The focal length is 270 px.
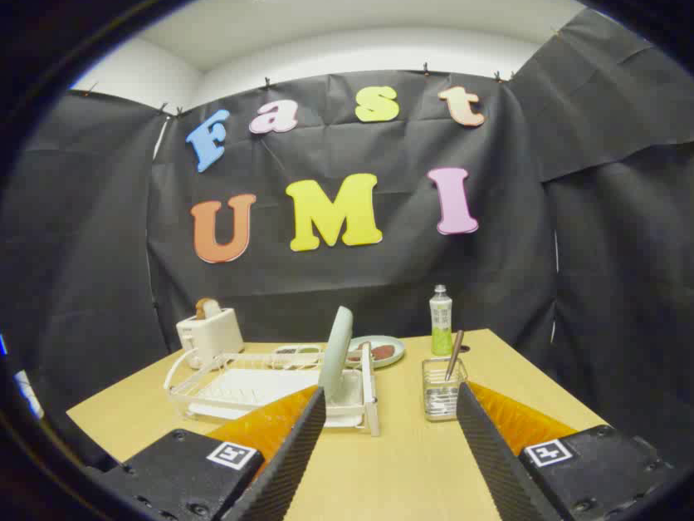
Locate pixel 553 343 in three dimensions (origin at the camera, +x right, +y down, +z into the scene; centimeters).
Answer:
(85.4, 39.0, 82.0)

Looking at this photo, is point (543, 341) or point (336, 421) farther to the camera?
point (543, 341)

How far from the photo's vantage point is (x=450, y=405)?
358mm

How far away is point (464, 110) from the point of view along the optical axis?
0.919 m

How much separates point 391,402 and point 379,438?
0.121 metres

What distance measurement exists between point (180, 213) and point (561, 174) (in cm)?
157.8

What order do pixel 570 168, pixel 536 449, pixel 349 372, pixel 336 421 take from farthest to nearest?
pixel 570 168
pixel 349 372
pixel 336 421
pixel 536 449

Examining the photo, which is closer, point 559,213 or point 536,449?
point 536,449

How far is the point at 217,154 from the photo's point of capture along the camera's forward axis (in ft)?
3.258

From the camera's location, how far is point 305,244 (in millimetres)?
984

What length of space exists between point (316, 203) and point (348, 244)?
21.8 cm

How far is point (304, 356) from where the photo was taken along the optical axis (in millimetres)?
686

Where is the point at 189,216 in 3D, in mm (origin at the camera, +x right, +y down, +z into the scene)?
(-701, -233, 1012)

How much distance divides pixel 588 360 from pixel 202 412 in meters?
1.148

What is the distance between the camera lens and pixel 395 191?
0.957m

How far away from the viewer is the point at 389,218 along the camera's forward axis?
96.0 cm

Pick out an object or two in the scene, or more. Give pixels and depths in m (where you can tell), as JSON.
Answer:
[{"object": "white wire dish rack", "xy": [251, 389]}, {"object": "orange backing", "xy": [264, 425], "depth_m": 0.089}, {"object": "square black-and-white fiducial marker", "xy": [232, 454], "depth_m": 0.057}, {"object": "clear mesh basket", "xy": [442, 390]}, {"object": "black block", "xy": [180, 484]}, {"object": "spoon", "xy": [453, 356], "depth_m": 0.420}]

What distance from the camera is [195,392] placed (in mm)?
466
